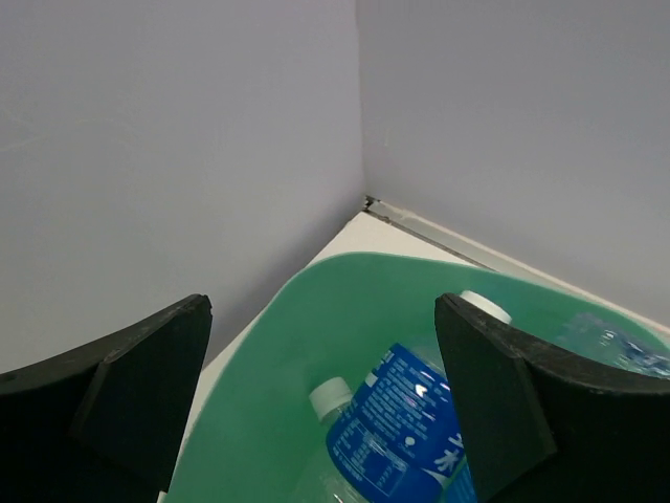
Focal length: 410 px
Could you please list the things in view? In view are a green container, plastic bottles with white caps and blue labels, black gripper fingers, a white surface and grey walls.
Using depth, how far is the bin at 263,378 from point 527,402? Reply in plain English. That's roughly 0.180 m.
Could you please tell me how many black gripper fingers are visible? Two black gripper fingers are visible.
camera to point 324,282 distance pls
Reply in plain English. Point 324,282 sits about 0.236 m away.
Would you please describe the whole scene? A green container holding plastic bottles with blue labels and white caps sits in a corner between plain grey walls. Dark gripper fingers reach in from the lower left and lower right, and one of them partly blocks the view of the bottles.
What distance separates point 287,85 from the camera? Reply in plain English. 0.423 m from the camera.
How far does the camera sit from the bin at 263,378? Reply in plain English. Roughly 0.237 m from the viewpoint.
